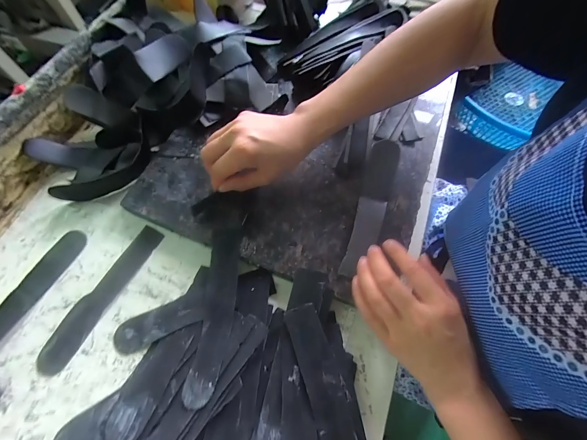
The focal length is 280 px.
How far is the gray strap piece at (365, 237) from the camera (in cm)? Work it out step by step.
Endpoints: (374, 199), (351, 277)
Physical span ≈ 9.8 cm
Span in the image = √((374 − 351)² + (277 − 199)²) = 81 px
Depth = focal length × physical span ÷ span in the image = 280 × 9.8 ÷ 81 = 33.9 cm
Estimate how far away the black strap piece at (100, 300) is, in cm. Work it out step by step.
Endpoints: (152, 227), (40, 374)
Physical span ≈ 22.2 cm
Span in the image = √((152 − 40)² + (374 − 227)²) = 185 px
Depth = focal length × physical span ÷ span in the image = 280 × 22.2 ÷ 185 = 33.6 cm
